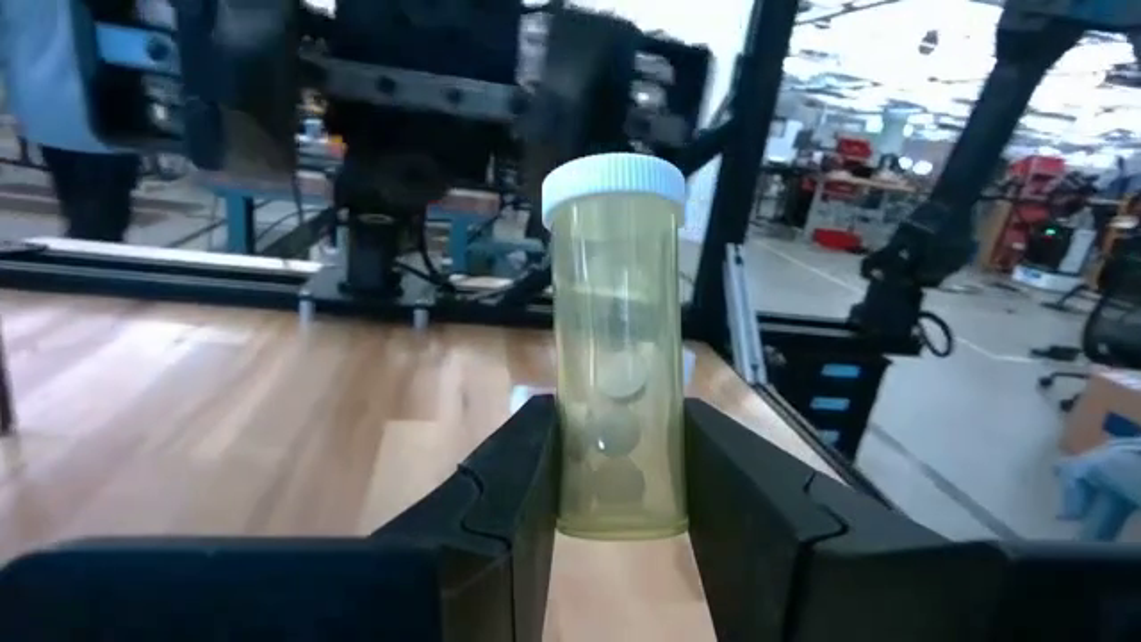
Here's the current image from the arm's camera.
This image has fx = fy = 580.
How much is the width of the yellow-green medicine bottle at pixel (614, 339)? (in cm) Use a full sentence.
The real-world width of the yellow-green medicine bottle at pixel (614, 339) is close to 2.1 cm.
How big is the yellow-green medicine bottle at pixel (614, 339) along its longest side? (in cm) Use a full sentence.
The estimated length of the yellow-green medicine bottle at pixel (614, 339) is 6.2 cm.
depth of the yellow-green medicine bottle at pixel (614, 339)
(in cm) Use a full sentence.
The distance from the camera to the yellow-green medicine bottle at pixel (614, 339) comes out to 9.5 cm.
